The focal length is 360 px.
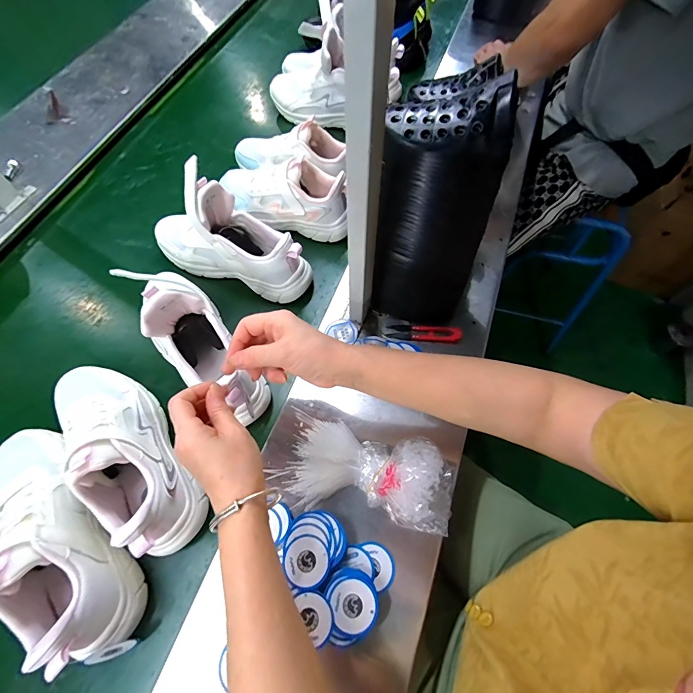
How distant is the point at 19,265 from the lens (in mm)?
609

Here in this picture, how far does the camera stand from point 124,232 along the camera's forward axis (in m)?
0.635

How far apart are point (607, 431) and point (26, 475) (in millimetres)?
576

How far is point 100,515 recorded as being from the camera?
0.365m

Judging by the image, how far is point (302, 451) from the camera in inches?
17.02

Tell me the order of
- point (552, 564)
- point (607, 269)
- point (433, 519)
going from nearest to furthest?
point (552, 564) < point (433, 519) < point (607, 269)

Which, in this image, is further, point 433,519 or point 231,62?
point 231,62

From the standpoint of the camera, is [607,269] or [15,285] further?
[607,269]

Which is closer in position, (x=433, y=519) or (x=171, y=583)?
(x=433, y=519)

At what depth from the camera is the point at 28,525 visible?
0.348m

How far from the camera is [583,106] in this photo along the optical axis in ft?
2.278

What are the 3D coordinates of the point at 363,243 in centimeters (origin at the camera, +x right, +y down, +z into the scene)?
(1.7, -10.6, 36.6)

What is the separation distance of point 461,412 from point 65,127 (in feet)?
3.021

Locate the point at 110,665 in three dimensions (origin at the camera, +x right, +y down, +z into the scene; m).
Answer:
(-0.248, 0.335, 0.375)

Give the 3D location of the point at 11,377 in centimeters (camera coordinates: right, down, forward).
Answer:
(-48.5, 4.5, 51.6)

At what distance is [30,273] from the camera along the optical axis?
0.607 metres

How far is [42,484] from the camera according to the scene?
390mm

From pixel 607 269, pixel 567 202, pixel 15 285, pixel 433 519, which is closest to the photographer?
pixel 433 519

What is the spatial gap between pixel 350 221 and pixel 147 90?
77.5 cm

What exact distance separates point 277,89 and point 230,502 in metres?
0.811

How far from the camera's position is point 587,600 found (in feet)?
0.824

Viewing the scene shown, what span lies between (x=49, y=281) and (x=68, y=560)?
470 mm

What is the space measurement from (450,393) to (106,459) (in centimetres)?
35.1
